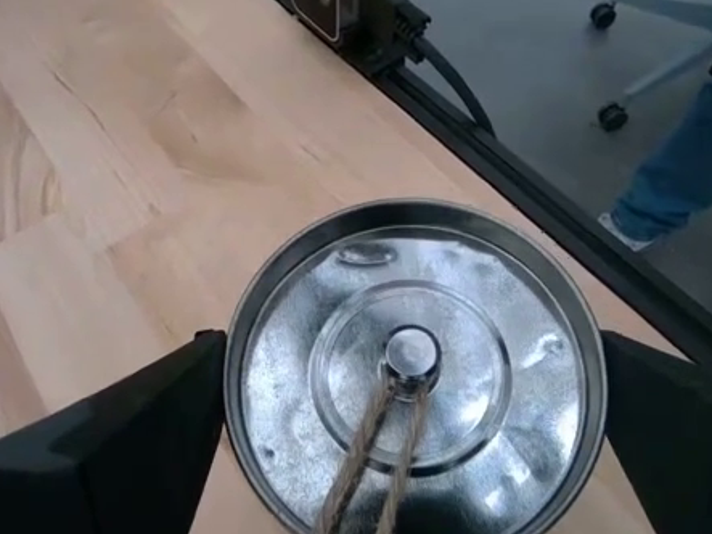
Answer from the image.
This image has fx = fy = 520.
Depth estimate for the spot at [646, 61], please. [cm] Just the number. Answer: 138.8
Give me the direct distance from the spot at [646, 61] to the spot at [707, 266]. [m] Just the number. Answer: 0.618
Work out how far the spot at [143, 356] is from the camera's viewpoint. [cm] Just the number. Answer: 20.5
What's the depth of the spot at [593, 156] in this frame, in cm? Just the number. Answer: 125.7
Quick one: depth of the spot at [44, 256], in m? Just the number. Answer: 0.229
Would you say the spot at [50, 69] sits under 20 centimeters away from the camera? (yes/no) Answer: no
